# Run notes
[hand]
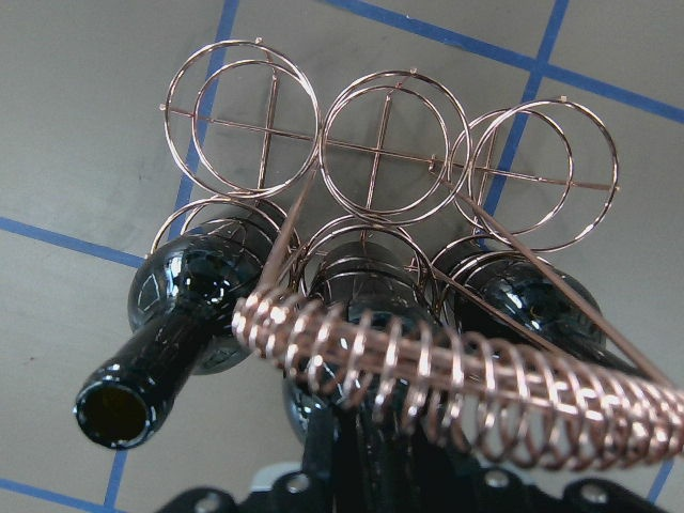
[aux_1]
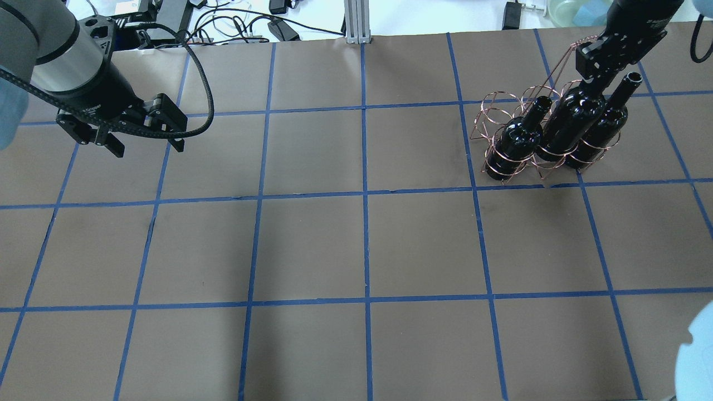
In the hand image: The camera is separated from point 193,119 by 366 mm.
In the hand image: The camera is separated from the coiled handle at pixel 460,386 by 90 mm.
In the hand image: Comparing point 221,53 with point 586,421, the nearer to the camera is point 586,421.
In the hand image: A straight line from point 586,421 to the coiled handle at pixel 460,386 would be 30 mm long.
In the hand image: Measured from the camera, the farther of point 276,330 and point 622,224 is point 622,224.
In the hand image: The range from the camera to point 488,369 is 101 mm.
